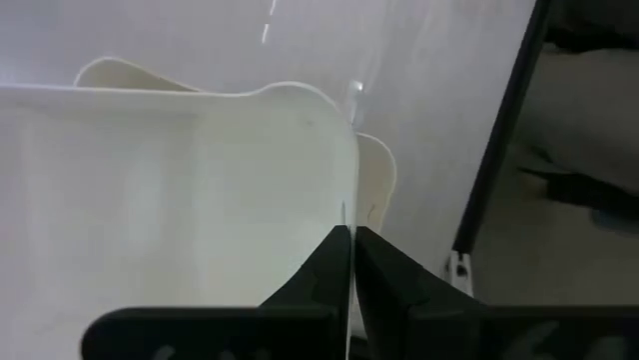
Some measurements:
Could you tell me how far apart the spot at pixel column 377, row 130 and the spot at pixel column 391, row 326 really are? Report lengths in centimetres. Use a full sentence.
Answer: A straight line from the spot at pixel column 377, row 130 to the spot at pixel column 391, row 326 would be 26.2 centimetres long.
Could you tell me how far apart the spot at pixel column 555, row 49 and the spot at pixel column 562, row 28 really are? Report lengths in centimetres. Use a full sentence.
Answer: A straight line from the spot at pixel column 555, row 49 to the spot at pixel column 562, row 28 would be 2.0 centimetres long.
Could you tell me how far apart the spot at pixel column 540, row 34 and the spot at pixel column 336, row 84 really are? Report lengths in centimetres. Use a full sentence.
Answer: A straight line from the spot at pixel column 540, row 34 to the spot at pixel column 336, row 84 would be 20.0 centimetres long.
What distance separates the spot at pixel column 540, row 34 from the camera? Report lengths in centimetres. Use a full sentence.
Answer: From the lens, the spot at pixel column 540, row 34 is about 30.4 centimetres away.
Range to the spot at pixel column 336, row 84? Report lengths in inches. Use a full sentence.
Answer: From where the picture was taken, the spot at pixel column 336, row 84 is about 12.0 inches away.
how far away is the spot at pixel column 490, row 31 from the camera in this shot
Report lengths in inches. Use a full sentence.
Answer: From the lens, the spot at pixel column 490, row 31 is about 11.9 inches away.
